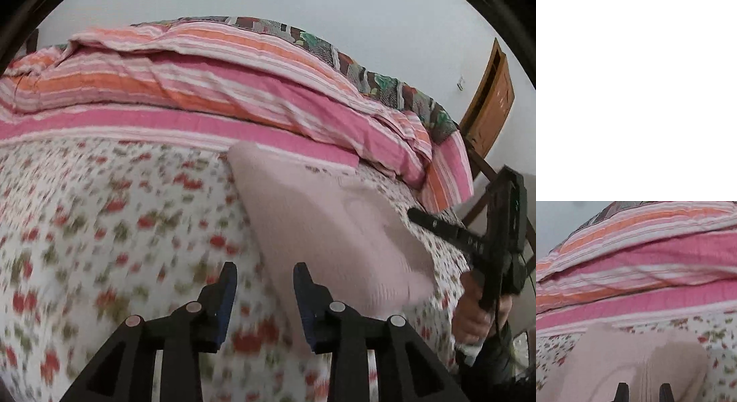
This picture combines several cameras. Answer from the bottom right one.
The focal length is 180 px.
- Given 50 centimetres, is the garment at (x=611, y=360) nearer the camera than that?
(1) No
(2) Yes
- (2) Yes
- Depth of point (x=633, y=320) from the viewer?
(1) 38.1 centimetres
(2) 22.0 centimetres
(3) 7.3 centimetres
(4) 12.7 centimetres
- (1) 38.1 centimetres
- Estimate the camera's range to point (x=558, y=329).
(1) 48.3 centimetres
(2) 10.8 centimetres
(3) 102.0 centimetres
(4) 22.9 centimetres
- (1) 48.3 centimetres
